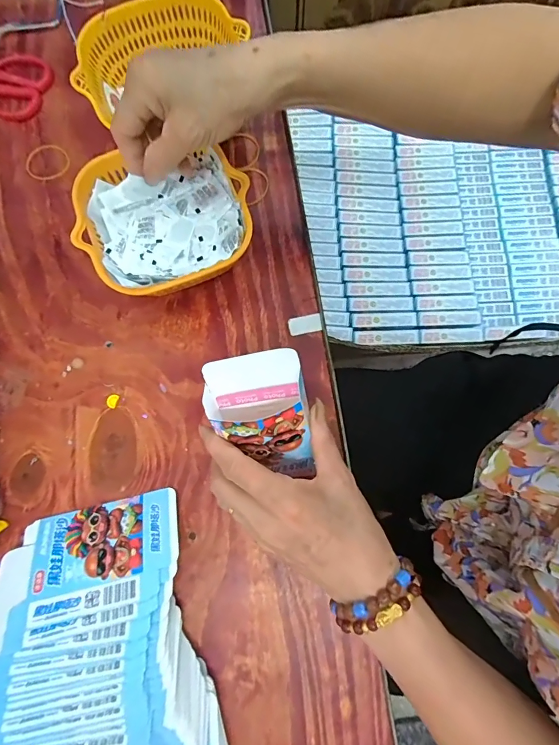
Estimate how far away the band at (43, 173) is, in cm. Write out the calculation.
Endpoints: (25, 163), (70, 163)
Physical size ≈ 4.7 cm
Size in pixels = 70 - 25 = 45 px
Focal length ≈ 380 px
Distance = focal length × physical size / size in pixels = 380 × 4.7 / 45 = 39.7 cm
